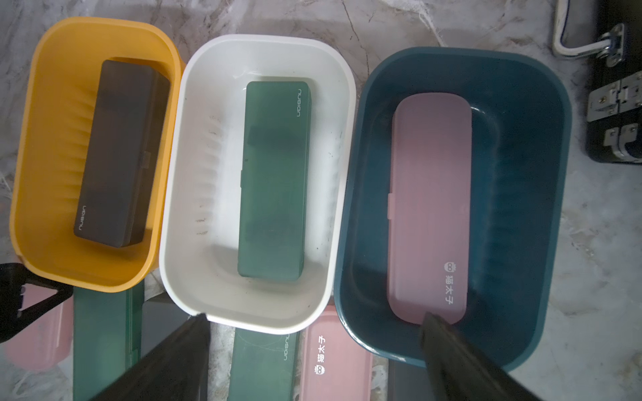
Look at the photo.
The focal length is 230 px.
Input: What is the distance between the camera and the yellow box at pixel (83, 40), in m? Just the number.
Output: 0.240
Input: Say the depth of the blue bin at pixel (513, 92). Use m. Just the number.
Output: 0.201
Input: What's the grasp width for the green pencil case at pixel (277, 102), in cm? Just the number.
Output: 7.0
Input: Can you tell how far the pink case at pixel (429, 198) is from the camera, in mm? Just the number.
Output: 221
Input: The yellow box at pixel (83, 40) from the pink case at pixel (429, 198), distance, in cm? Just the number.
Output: 39.3
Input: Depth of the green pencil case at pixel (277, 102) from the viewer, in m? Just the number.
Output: 0.236
